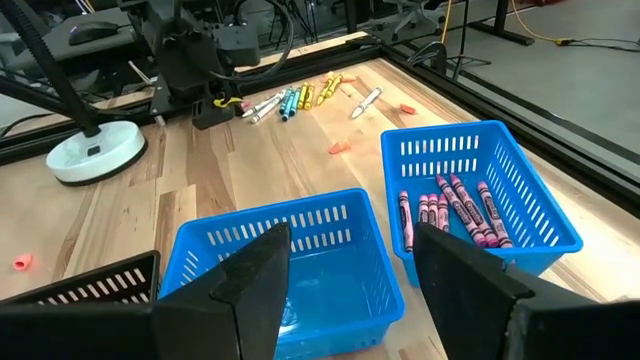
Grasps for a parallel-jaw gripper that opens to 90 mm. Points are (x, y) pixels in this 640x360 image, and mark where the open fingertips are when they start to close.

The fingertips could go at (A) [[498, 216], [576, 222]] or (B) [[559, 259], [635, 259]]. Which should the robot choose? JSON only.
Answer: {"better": "A", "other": "off_balance"}

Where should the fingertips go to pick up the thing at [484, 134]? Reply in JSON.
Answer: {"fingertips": [[362, 192], [412, 188]]}

